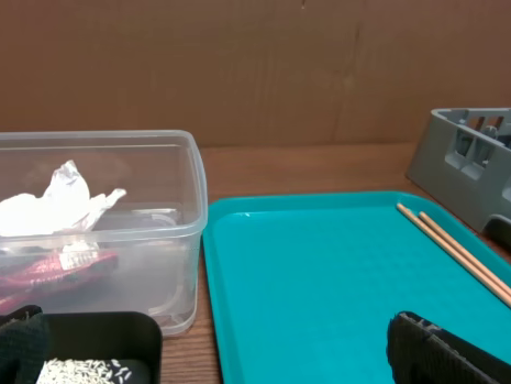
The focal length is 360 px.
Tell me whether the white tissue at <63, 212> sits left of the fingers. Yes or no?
yes
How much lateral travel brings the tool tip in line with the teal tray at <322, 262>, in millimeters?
Something like 107 mm right.
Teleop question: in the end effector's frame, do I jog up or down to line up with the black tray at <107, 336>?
It's down in the gripper's frame.
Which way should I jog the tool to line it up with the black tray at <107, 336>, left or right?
Left, no doubt.
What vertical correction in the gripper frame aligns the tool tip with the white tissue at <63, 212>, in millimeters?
Move the gripper 91 mm down.
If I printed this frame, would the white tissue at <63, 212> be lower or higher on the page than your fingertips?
The white tissue at <63, 212> is higher in the frame.
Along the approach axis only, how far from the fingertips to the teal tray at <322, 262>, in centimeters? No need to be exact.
That'd be 24 cm.
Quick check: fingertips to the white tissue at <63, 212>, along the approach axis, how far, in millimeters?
231 mm forward.
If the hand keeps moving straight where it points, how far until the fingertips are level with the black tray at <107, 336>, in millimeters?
Roughly 115 mm.
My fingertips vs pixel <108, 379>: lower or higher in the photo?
The fingertips are higher in the photo.
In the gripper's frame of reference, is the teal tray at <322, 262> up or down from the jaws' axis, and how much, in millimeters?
It's 151 mm down.
